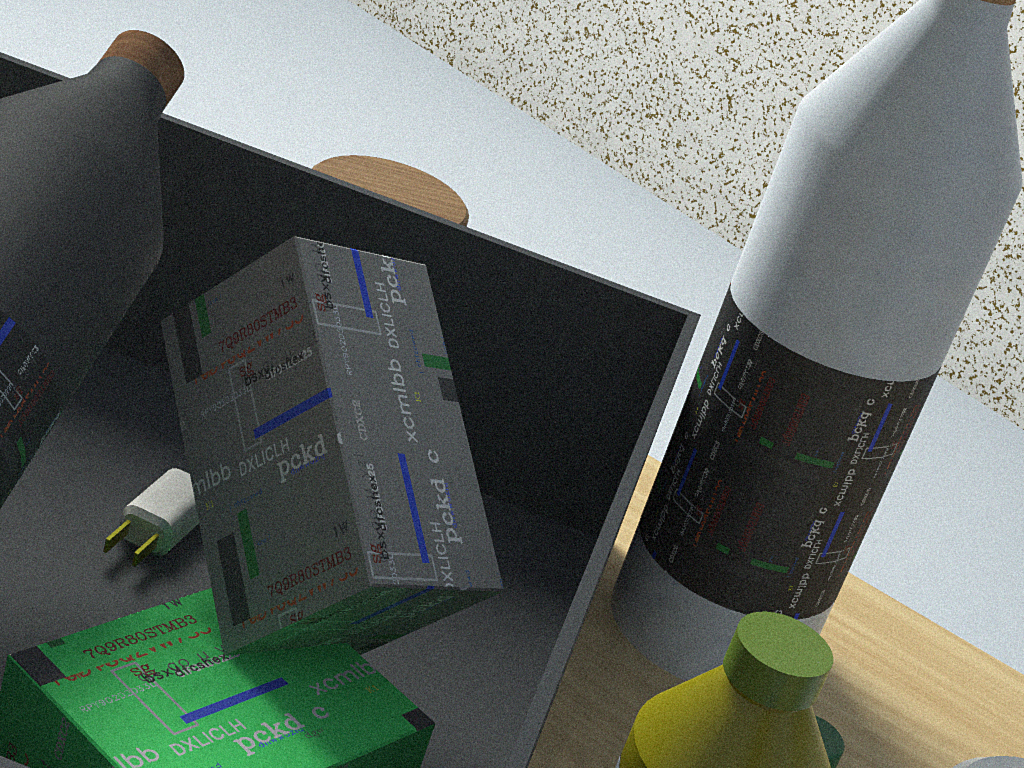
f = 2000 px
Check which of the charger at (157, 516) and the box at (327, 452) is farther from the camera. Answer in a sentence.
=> The charger is the more distant one.
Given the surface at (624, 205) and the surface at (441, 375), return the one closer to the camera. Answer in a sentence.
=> The surface at (441, 375) sits closer.
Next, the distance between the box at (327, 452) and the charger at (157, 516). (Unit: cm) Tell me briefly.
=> Somewhere around 14.8cm.
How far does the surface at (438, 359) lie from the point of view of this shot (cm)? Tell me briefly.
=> 70.6cm or so.
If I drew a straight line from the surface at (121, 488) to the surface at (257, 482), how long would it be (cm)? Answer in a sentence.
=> I get 16.1cm.
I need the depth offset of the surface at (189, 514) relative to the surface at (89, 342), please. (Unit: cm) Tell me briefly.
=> About 11.4cm.
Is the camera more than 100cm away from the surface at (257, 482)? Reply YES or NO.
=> NO
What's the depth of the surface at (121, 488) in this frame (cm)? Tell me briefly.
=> Estimated at 81.6cm.
